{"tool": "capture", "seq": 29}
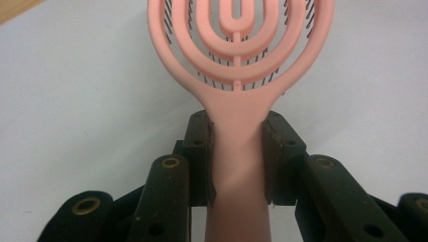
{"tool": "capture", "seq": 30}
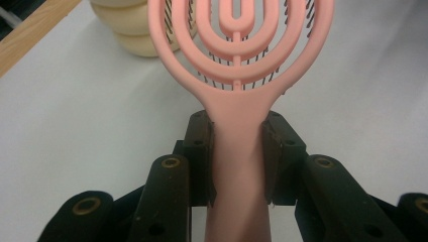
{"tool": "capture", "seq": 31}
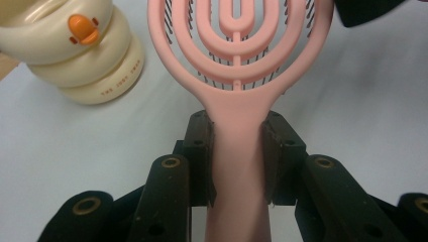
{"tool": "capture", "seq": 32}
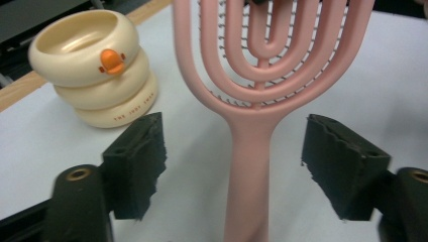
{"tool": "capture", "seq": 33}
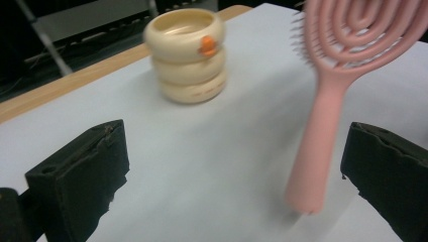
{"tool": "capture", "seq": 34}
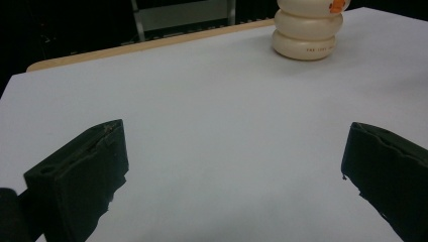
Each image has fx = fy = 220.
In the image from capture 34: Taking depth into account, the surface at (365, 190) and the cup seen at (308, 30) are 0.295 m apart.
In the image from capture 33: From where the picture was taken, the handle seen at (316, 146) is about 0.155 m away.
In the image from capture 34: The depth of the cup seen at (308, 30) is 0.314 m.
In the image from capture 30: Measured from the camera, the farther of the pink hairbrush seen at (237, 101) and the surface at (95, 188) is the surface at (95, 188).
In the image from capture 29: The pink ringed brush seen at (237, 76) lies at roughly 0.075 m from the camera.
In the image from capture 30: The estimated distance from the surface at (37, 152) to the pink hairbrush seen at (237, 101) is 0.237 m.
